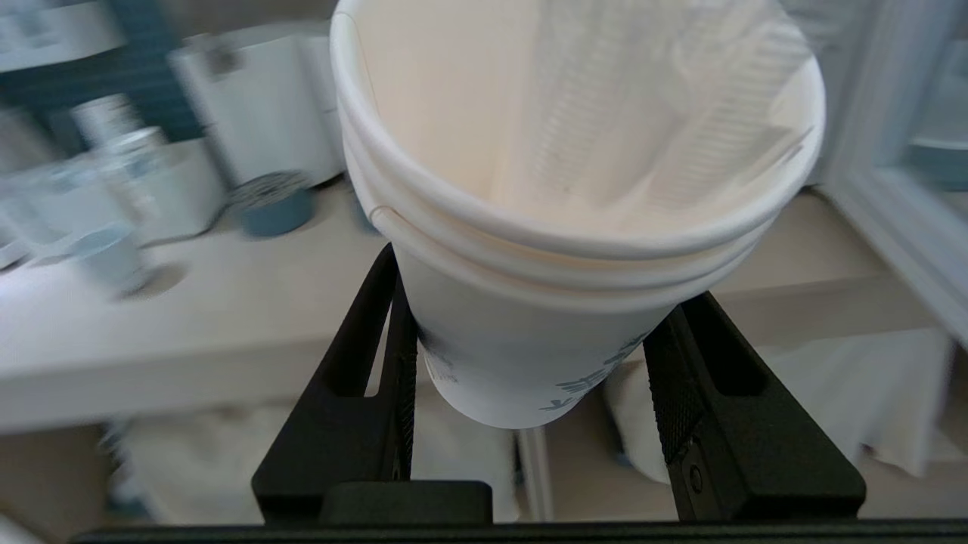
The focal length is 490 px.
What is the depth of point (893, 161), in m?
0.517
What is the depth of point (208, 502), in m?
0.874
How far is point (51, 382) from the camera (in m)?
0.571
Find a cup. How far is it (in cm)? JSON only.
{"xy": [106, 251], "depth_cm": 61.4}
